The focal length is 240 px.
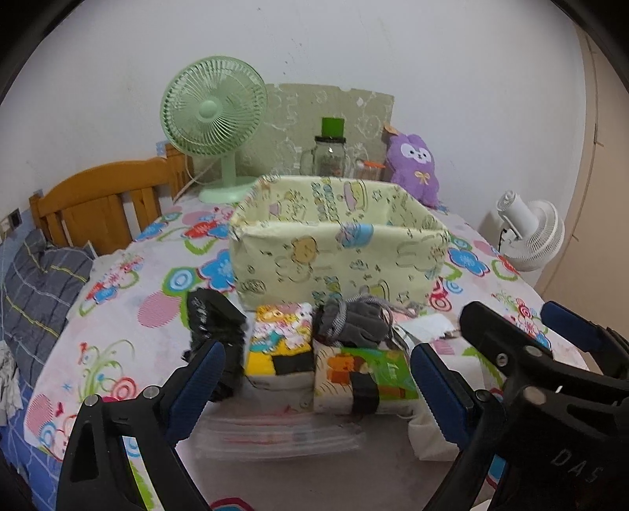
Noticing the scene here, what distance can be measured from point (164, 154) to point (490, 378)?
0.831 metres

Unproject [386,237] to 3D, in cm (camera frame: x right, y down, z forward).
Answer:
(5.6, -3.0, 18.9)

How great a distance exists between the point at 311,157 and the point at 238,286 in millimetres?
519

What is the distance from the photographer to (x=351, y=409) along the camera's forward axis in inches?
5.51

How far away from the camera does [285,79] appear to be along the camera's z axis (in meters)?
0.472

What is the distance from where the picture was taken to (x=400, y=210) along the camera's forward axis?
0.291 meters

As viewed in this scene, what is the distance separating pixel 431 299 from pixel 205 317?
0.797 feet

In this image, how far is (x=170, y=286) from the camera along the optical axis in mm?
257

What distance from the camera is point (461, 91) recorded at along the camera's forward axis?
48.0 cm

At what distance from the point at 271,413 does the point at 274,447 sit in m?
0.027

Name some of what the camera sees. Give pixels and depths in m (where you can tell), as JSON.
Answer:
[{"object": "white fan", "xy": [531, 236]}, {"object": "green lid", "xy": [333, 127], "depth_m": 0.454}, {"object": "wooden bedhead", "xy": [98, 201]}, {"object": "purple plush rabbit", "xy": [415, 167], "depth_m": 0.521}, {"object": "grey drawstring pouch", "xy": [354, 322], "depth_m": 0.195}, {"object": "green desk fan", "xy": [212, 126], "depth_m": 0.350}]

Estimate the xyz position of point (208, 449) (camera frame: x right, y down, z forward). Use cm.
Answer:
(-7.6, 12.2, 12.4)

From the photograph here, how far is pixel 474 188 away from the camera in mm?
678

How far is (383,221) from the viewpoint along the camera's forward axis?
33.3cm

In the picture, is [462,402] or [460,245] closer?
[462,402]

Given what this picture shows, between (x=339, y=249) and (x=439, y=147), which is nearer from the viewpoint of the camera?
(x=339, y=249)

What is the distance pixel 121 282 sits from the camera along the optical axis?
25.4 cm

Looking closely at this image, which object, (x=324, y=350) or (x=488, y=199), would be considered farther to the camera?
(x=488, y=199)
